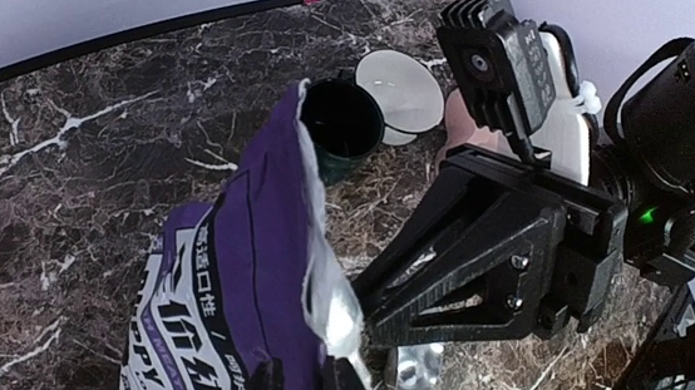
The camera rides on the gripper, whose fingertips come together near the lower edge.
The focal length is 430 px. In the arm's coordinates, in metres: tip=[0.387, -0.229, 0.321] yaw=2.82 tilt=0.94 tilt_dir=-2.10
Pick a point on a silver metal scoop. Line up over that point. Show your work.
Silver metal scoop: at (412, 365)
Going straight down, the gripper lands at: (304, 375)
Error right in the picture ≈ 0.184 m
Error up in the picture ≈ -0.006 m (measured parallel to the ground, though from here the point appears above the landing spot)
Picture right, in the arm's axes = (cos(yaw), sin(yaw)) = (cos(2.82), sin(2.82)) = (-0.949, 0.316)
Picture up, in the arm's axes = (-sin(yaw), cos(yaw)) = (-0.316, -0.949)
Move = error right × picture right + error up × picture up = 0.184 × (-0.949, 0.316) + (-0.006) × (-0.316, -0.949) = (-0.173, 0.064) m
New position = tip + move = (0.387, -0.229) + (-0.173, 0.064) = (0.214, -0.165) m
Length of the move = √((-0.173)² + 0.064²) = 0.184 m
Lined up before the move (within 0.02 m)? 0.184 ≥ 0.02, so no
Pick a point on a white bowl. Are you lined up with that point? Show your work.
White bowl: at (403, 88)
Going straight down, the gripper lands at: (304, 375)
Error right in the picture ≈ 0.202 m
Error up in the picture ≈ 0.301 m
Picture right, in the arm's axes = (cos(yaw), sin(yaw)) = (cos(2.82), sin(2.82)) = (-0.949, 0.316)
Picture up, in the arm's axes = (-sin(yaw), cos(yaw)) = (-0.316, -0.949)
Move = error right × picture right + error up × picture up = 0.202 × (-0.949, 0.316) + 0.301 × (-0.316, -0.949) = (-0.287, -0.222) m
New position = tip + move = (0.387, -0.229) + (-0.287, -0.222) = (0.100, -0.451) m
Length of the move = √((-0.287)² + (-0.222)²) = 0.363 m
Lined up (within 0.02 m)? 0.363 ≥ 0.02, so no
